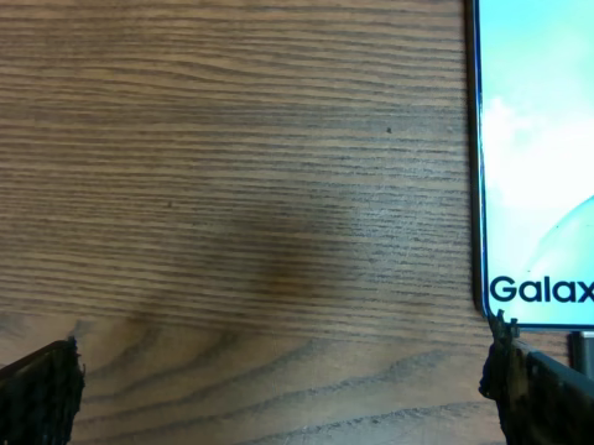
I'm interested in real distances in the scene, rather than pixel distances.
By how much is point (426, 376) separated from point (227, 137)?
0.390ft

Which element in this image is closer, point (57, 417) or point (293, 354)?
point (57, 417)

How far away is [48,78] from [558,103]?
0.202 meters

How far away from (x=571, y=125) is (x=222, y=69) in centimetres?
13.2

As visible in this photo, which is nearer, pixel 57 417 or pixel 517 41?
pixel 57 417

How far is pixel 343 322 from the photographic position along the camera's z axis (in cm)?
15.4

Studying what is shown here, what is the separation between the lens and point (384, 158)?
6.15 inches

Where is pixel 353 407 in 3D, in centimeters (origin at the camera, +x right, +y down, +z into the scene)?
(2.1, 7.0, 15.2)

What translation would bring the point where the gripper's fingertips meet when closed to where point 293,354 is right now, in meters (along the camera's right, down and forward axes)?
(0.005, 0.017, 0.059)

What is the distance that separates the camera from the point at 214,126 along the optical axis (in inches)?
6.33

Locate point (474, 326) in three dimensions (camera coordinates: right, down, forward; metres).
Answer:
(0.065, 0.038, 0.151)

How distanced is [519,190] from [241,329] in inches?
4.51

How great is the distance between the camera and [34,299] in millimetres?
161

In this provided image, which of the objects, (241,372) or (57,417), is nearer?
(57,417)

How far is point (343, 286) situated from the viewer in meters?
0.155

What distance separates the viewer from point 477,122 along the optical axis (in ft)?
0.499

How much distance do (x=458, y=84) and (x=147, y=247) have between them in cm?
13.7

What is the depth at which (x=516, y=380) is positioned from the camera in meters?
0.094

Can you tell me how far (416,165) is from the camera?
0.155 metres

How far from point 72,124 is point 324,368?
0.144 meters

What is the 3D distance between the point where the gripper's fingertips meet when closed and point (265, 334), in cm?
6.1

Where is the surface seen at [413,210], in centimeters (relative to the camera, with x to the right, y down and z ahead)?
(4.4, -0.4, 15.5)

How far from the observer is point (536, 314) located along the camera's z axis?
146 mm

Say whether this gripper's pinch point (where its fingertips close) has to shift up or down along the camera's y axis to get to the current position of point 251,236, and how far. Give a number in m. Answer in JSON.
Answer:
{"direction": "up", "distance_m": 0.028}

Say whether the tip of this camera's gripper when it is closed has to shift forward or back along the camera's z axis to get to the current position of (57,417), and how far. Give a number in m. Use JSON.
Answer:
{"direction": "back", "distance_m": 0.022}
